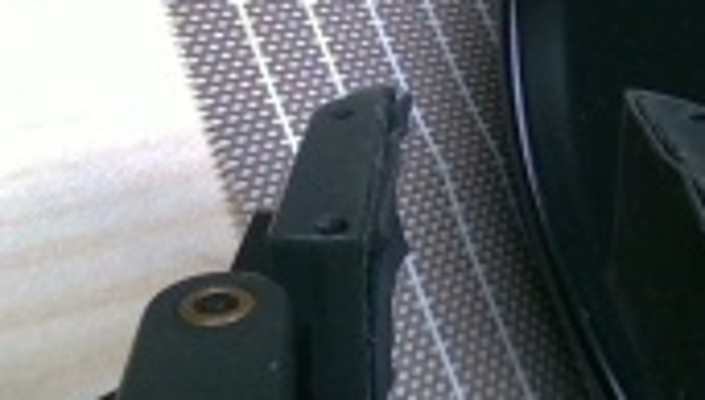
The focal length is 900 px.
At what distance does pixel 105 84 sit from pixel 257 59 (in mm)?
26

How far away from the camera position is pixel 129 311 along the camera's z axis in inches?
5.14

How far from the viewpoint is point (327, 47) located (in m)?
0.159

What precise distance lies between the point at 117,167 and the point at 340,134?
5.2 cm

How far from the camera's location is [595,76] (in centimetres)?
17.1

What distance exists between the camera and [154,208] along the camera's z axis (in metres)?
0.137

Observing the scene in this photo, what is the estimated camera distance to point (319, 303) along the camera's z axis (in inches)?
3.08

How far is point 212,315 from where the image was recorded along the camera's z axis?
2.92 inches

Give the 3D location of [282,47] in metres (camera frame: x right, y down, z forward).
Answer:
(-0.012, -0.026, 0.155)

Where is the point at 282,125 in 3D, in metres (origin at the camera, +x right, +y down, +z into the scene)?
(-0.011, -0.012, 0.150)

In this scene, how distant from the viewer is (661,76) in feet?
0.595

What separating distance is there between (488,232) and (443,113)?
0.93 inches

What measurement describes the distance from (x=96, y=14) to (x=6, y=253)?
0.040 meters

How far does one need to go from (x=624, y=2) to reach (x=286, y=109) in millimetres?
80

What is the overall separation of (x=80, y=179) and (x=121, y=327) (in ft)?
0.073

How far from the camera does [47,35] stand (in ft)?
0.455

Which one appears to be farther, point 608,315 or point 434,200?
point 434,200

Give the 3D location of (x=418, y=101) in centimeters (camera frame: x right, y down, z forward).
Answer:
(1.2, -1.8, 16.3)

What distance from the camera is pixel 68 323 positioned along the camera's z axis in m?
0.127
